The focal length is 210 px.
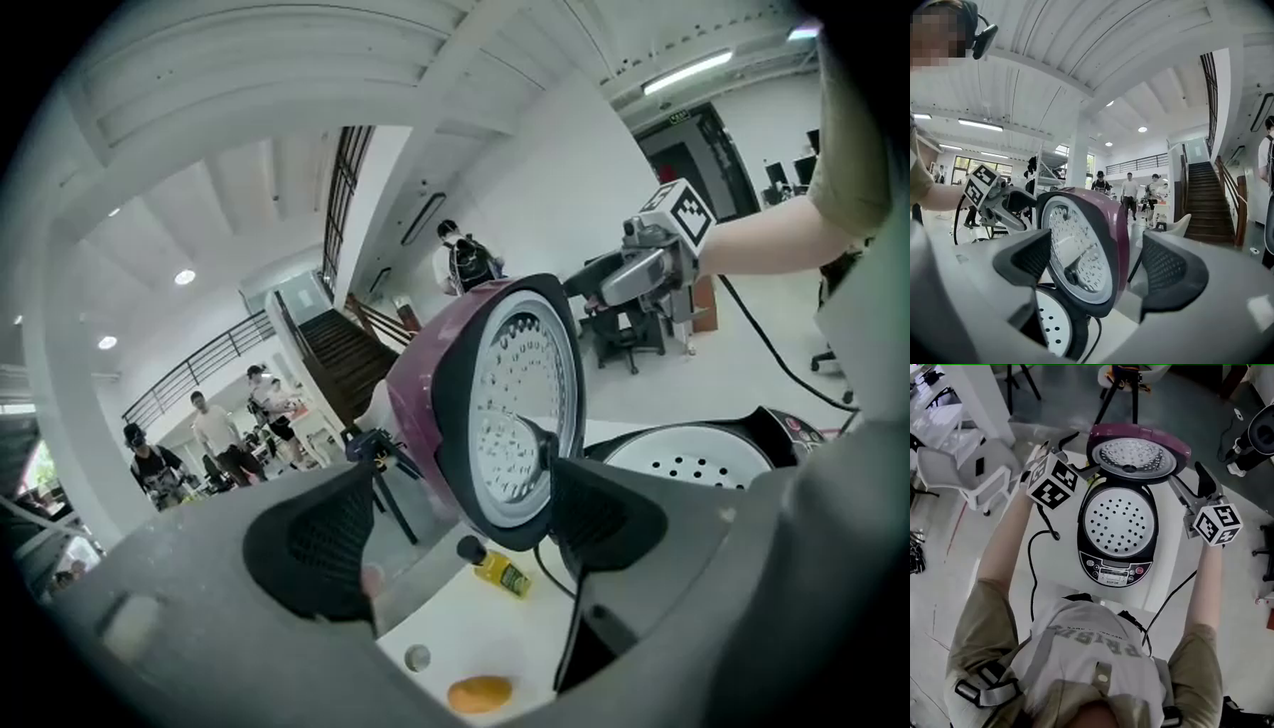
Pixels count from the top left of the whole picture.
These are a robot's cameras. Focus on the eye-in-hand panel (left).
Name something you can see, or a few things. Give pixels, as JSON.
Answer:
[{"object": "small yellow bottle", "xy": [501, 573]}, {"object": "orange fruit", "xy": [478, 693]}, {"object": "table", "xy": [462, 634]}, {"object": "lid", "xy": [511, 401]}]

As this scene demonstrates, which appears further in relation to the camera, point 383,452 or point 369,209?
point 369,209

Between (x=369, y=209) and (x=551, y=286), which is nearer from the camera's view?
(x=551, y=286)

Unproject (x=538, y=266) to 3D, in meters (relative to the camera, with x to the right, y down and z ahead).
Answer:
(0.997, -1.143, 2.466)

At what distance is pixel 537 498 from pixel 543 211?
106.58 inches

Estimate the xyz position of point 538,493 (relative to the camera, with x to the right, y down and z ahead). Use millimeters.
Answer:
(85, 145, 198)

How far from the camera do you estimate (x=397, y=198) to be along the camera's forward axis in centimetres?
234.0

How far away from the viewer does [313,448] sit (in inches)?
88.44

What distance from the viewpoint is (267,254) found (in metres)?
4.325

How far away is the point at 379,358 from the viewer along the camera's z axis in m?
3.971

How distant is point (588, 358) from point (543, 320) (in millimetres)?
2022

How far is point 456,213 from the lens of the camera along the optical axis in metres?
2.819

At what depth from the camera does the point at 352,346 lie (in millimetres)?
4250

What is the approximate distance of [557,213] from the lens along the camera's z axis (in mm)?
1941

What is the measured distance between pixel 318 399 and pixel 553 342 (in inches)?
101.67

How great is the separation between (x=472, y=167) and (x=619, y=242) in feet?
6.548

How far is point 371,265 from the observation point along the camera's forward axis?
391.1 cm
